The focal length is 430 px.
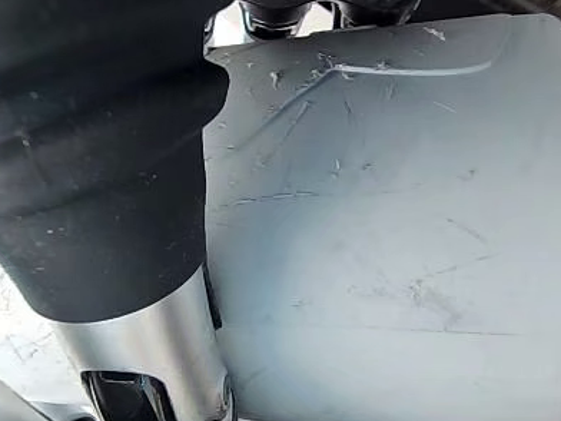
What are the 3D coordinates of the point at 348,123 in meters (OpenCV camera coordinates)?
(0.012, -0.016, 0.084)

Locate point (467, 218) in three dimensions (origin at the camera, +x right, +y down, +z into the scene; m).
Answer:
(0.030, 0.001, 0.076)

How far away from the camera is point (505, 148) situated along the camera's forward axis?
77 millimetres

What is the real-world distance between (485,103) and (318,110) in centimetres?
2.8

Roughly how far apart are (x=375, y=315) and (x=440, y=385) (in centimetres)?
1.7

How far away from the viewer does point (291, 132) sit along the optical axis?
8.6cm

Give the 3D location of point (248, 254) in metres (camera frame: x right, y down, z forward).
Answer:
(-0.006, 0.008, 0.077)

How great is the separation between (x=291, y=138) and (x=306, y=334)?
0.04 meters

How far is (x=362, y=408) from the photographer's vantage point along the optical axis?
0.266 ft

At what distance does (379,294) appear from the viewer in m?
0.07

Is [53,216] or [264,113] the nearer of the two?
[53,216]

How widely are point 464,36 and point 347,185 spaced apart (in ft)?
0.12

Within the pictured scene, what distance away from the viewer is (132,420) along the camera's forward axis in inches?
2.91

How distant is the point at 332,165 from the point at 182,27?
0.04 meters

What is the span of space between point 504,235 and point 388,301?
2.1cm

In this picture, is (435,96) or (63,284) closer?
(63,284)

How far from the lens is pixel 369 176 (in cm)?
8.0

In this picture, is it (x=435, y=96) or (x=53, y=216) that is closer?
(x=53, y=216)

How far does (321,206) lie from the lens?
80mm

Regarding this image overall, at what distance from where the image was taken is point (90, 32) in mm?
45

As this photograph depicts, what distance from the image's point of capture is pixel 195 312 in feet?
0.22
